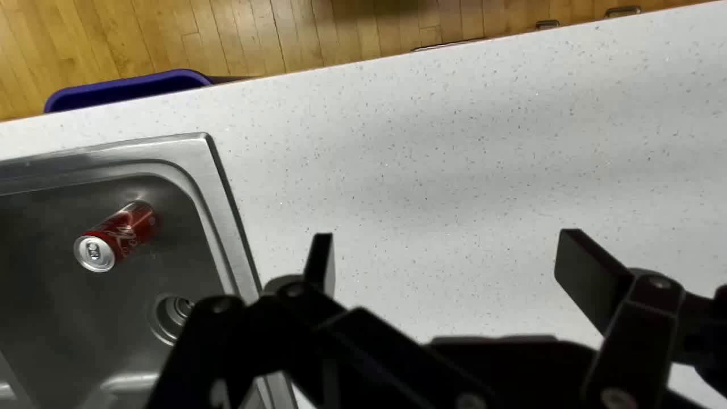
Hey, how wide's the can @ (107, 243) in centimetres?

5.7 cm

